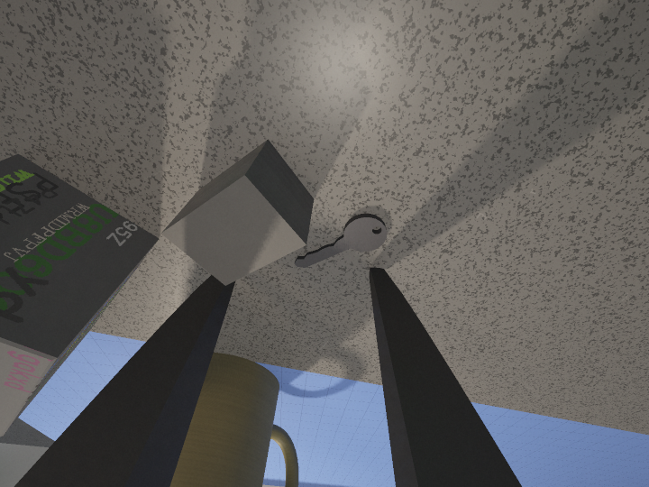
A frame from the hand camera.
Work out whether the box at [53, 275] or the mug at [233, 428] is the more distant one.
The mug is the more distant one.
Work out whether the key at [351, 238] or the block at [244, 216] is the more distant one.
The key is the more distant one.
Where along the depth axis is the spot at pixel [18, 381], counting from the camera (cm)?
Maybe 9.2 cm.
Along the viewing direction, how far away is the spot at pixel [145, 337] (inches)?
It's roughly 7.2 in from the lens.
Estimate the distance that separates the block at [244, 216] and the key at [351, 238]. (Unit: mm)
Best guess: 51 mm.
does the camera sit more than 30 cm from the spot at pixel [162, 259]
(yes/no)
no
